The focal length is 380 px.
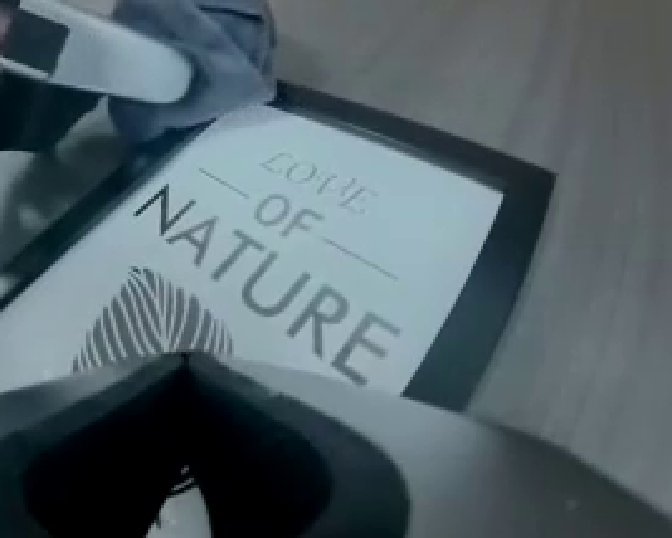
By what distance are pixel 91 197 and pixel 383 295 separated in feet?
0.422

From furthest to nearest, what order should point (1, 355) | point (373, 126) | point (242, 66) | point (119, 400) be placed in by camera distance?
point (373, 126) → point (242, 66) → point (1, 355) → point (119, 400)

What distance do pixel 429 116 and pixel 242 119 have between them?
89 mm

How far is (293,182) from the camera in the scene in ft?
0.493

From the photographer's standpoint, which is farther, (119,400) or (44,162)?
(44,162)

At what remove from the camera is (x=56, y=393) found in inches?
2.79

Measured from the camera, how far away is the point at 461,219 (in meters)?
0.142

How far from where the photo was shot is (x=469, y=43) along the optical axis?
20.8cm

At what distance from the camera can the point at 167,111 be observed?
5.75 inches

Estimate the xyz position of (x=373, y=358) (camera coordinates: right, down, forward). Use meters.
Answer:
(0.011, 0.026, 0.118)

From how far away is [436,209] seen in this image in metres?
0.144

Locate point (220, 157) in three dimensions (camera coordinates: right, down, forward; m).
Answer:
(-0.049, -0.049, 0.157)

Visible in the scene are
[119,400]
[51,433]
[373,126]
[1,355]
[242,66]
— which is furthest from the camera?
[373,126]

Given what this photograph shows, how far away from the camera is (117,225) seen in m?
0.137

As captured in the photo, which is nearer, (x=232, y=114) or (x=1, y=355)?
(x=1, y=355)

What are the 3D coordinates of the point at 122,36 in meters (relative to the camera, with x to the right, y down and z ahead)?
(-0.072, -0.083, 0.103)

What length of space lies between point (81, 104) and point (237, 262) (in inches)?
4.13

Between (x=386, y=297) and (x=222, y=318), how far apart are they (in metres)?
0.052

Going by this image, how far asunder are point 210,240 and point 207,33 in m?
0.087

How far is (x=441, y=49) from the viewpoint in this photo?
0.205m

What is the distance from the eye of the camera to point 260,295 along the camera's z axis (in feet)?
0.416

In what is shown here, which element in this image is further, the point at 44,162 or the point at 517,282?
the point at 44,162

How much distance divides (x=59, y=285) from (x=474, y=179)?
6.57 inches
